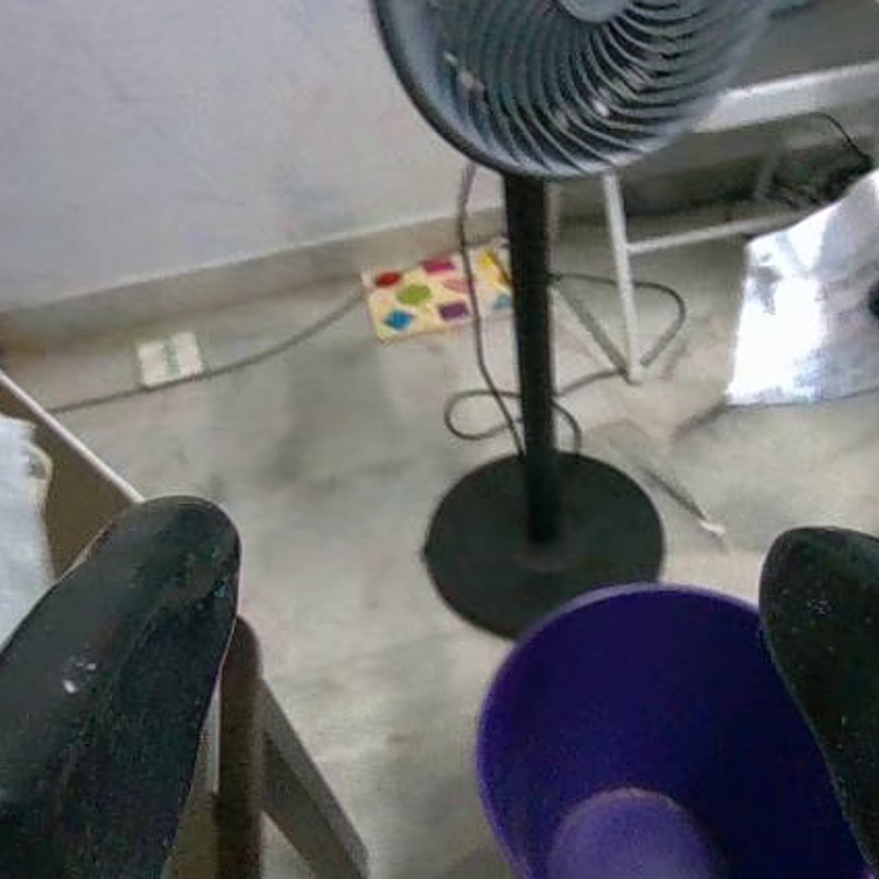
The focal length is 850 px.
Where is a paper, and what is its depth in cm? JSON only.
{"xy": [809, 343], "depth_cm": 33.9}
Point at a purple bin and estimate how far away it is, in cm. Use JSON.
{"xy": [658, 797], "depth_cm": 82.3}
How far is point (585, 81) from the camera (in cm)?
54.1
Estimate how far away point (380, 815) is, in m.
0.85
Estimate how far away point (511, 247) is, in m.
0.74
